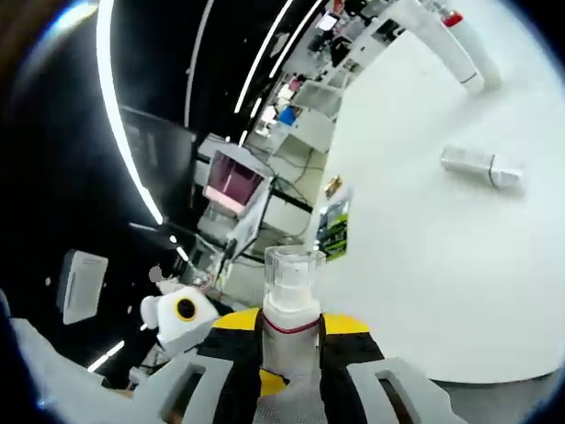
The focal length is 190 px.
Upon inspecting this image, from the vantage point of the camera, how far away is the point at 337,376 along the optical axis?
4.8 cm

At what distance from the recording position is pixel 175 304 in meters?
0.165

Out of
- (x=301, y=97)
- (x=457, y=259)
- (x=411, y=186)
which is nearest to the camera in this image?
(x=457, y=259)

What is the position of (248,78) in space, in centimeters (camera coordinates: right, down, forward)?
(-92.4, -350.0, 417.3)

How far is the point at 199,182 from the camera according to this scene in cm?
495.2

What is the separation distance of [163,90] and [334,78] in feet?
7.748

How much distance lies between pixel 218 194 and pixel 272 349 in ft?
2.798

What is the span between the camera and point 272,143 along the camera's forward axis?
3.422 metres

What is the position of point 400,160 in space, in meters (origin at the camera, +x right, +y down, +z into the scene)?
(0.207, -0.095, 0.292)

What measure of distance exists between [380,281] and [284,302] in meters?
0.187

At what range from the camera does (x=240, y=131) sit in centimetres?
520.2

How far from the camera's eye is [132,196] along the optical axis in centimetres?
249.7

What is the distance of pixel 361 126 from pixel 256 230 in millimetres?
448

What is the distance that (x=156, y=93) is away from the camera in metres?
1.932

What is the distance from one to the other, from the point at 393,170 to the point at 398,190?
5.1 cm

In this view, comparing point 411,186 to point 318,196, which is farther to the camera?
point 318,196

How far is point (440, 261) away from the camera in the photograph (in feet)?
0.506

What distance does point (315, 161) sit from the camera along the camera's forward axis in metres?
3.382

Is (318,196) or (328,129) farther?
(328,129)

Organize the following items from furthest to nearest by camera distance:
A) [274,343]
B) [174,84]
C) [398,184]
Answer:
[174,84], [398,184], [274,343]

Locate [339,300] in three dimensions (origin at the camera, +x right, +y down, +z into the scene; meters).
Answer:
(0.092, 0.142, 0.282)

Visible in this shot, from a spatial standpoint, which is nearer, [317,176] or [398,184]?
[398,184]

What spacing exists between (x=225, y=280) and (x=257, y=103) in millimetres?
5111
